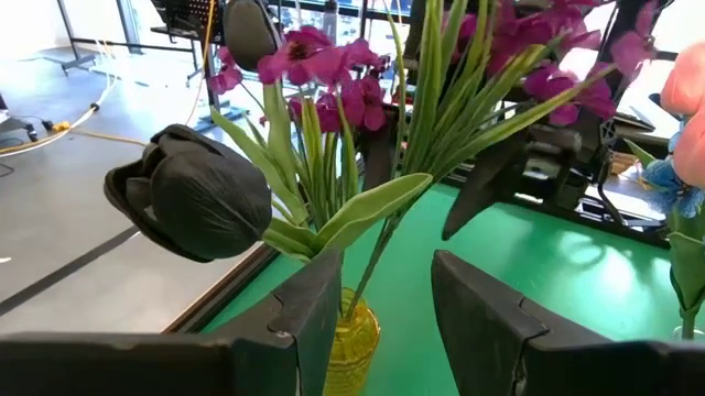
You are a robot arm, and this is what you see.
the dark tulip bud @ [192, 194] lateral side vs the fingertips:
left
fingers-to-leaf @ [376, 202] vertical offset, gripper frame (cm):
up by 0.2
fingertips to the leaf @ [376, 202] along approach axis (cm):
4.9
